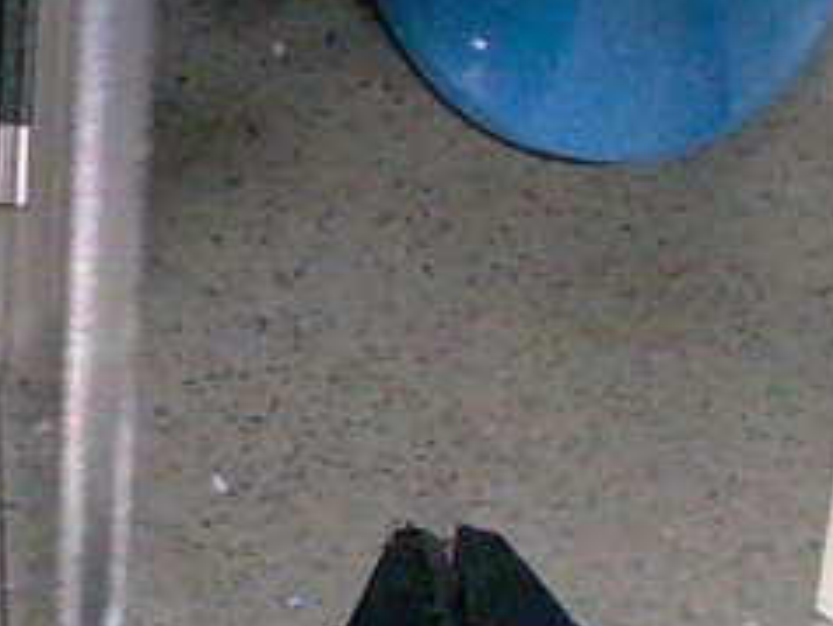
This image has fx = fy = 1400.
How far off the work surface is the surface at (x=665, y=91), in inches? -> 0.7 inches
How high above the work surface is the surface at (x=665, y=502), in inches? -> 0.0 inches
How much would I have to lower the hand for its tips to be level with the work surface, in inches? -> 7.3 inches
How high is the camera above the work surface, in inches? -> 10.5 inches
